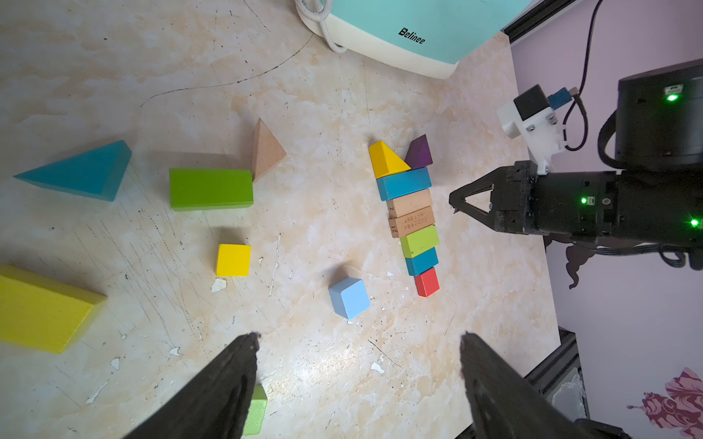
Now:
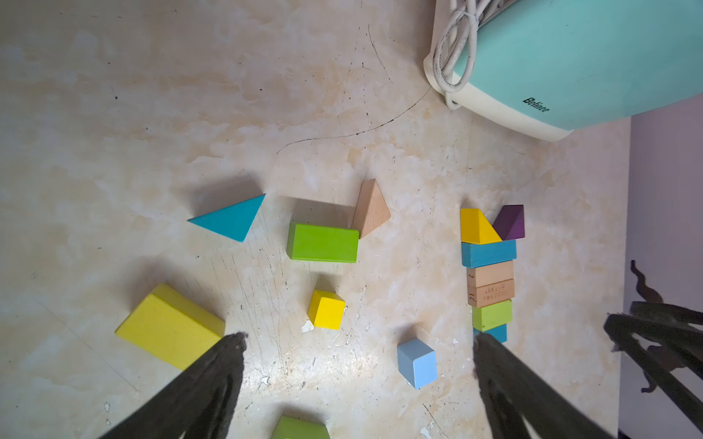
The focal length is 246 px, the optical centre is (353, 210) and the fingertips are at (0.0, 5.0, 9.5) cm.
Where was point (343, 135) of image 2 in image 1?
[222, 84]
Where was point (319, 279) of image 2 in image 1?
[222, 234]
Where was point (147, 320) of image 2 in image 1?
out of view
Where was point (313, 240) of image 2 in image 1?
[195, 186]
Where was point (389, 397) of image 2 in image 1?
[329, 340]
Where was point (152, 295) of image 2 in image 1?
out of view
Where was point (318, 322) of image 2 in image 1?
[220, 272]
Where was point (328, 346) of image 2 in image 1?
[248, 301]
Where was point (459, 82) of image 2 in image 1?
[323, 9]
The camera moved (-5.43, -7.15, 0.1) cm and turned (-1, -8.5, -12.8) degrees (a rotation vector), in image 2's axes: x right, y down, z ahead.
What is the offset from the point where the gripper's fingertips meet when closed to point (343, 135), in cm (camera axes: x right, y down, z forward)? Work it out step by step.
Same point in image 1: (222, 84)
Lens distortion: small
With the camera's turn undone = (222, 84) rotated by (1, 8.5, 12.8) degrees = (294, 65)
Disparity in y = 65 - 135 = -70 px
Pixels from centre = 65 - 210 = -145 px
Depth = (focal length * move down - pixels from centre * move ahead) / disparity = (246 * (-7.15) - (-145) * 0.1) / (-70) = (-1758.9 - (-14.5)) / (-70) = -1744.4 / (-70) = 24.9 cm
Right of the camera ~ -1.1 cm
Down from the camera ~ -7.1 cm
From the fingertips = (right, down, depth) - fingertips = (-1.1, -7.1, 24.9) - (0.0, 5.0, 9.5) = (-1.1, -12.1, 15.4) cm
Is that point where the fingertips would close? no
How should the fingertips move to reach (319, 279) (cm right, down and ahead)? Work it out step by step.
Same point in image 1: (222, 234)
Lens distortion: small
With the camera's turn undone = (222, 234) rotated by (1, 8.5, 12.8) degrees = (264, 205)
Disparity in y = 205 - 279 = -74 px
Pixels from centre = 205 - 210 = -5 px
Depth = (focal length * move down - pixels from centre * move ahead) / disparity = (246 * (-7.15) - (-5) * 0.1) / (-74) = (-1758.9 - (-0.5)) / (-74) = -1758.4 / (-74) = 23.8 cm
Right of the camera ~ -3.4 cm
Down from the camera ~ 6.3 cm
From the fingertips = (right, down, depth) - fingertips = (-3.4, 6.3, 23.8) - (0.0, 5.0, 9.5) = (-3.4, 1.3, 14.3) cm
Is that point where the fingertips would close? no
